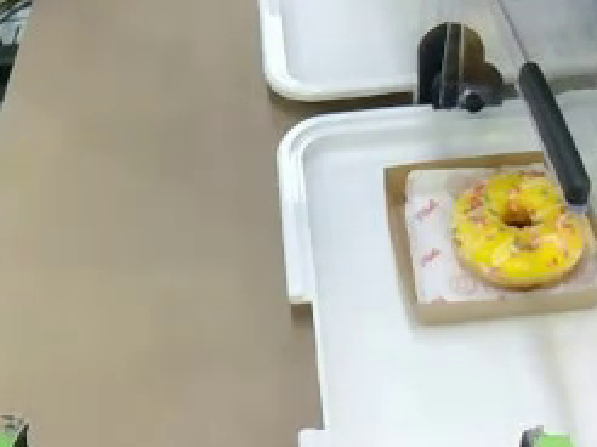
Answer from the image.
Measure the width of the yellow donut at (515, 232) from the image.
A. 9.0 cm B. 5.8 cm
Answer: A
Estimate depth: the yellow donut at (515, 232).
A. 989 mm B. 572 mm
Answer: B
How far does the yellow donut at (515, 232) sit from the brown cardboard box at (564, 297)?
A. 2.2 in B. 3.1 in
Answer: A
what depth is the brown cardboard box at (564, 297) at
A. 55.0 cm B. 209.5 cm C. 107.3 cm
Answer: A
